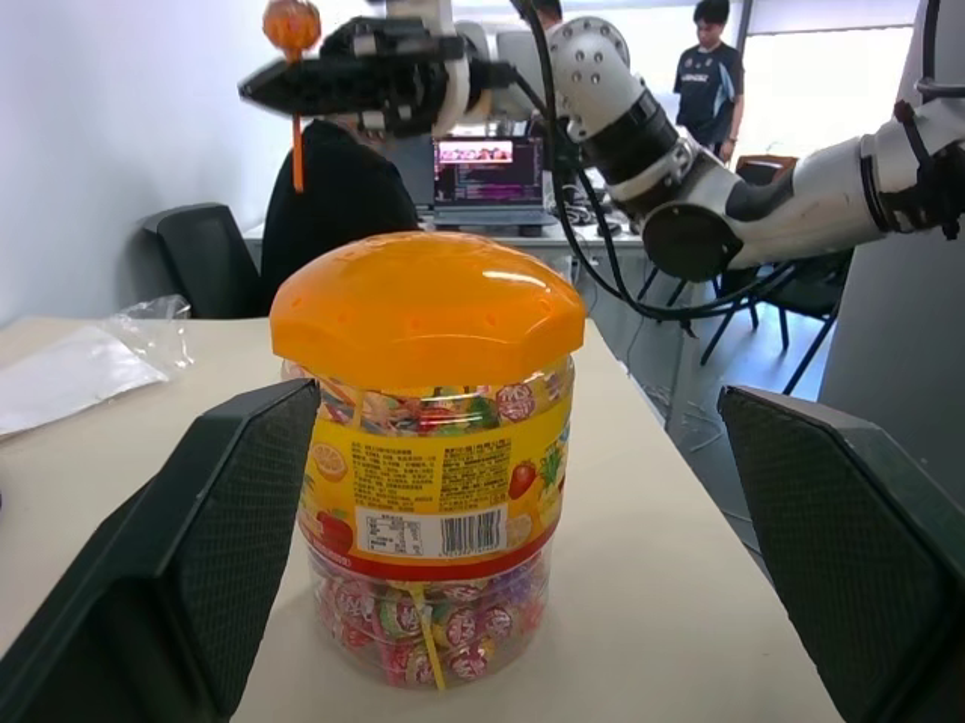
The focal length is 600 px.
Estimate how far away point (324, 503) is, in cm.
25.3
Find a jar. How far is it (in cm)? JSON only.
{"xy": [430, 454], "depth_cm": 22.6}
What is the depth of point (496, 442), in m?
0.229
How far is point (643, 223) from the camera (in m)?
0.419
